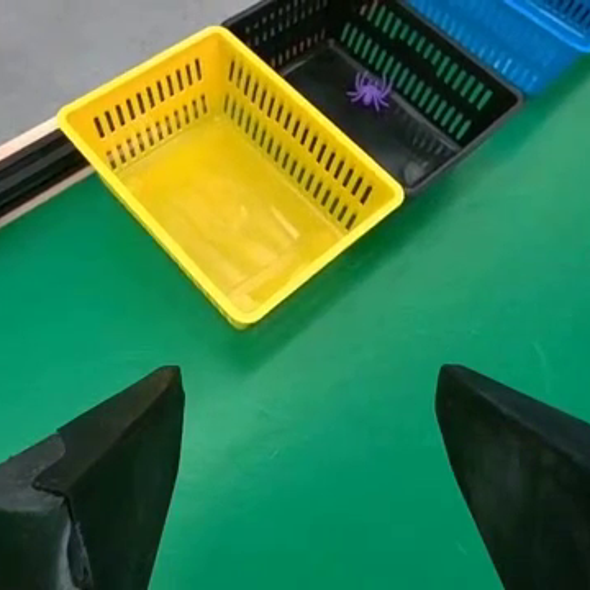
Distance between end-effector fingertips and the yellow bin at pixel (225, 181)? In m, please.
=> Around 0.233 m to the yellow bin at pixel (225, 181).
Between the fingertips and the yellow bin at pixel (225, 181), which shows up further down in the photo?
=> The fingertips are further down in the photo.
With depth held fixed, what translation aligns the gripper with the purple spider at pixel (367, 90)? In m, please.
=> About 0.061 m to the right and 0.067 m up.
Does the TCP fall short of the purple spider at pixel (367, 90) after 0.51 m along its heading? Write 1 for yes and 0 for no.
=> 0
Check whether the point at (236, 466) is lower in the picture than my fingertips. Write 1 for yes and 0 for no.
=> 1.
